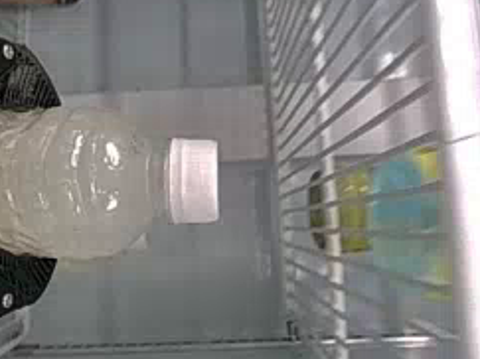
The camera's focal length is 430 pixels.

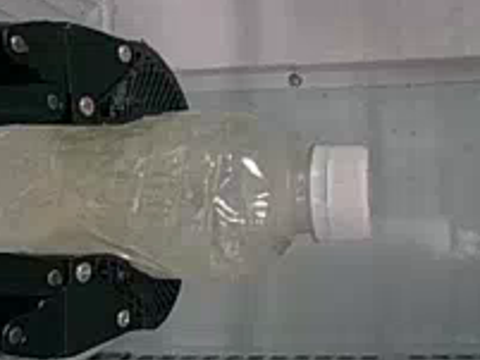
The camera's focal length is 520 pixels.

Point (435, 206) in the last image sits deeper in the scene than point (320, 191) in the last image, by 0.182 m.
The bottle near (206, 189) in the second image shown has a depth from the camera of 0.152 m.
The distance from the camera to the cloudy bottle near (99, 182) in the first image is 0.139 m.
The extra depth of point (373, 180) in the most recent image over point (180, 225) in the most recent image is 0.195 m.
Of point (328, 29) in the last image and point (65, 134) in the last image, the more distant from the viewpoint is point (328, 29) in the last image.
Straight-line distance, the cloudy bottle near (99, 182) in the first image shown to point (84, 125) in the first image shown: 0.022 m.
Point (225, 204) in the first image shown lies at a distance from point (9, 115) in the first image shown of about 0.354 m.
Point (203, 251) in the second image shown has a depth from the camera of 0.153 m.
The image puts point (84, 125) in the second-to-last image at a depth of 0.144 m.
